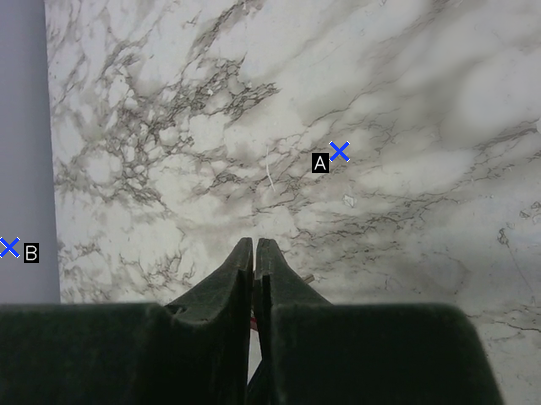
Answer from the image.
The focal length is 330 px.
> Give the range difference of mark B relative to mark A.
34.5 centimeters
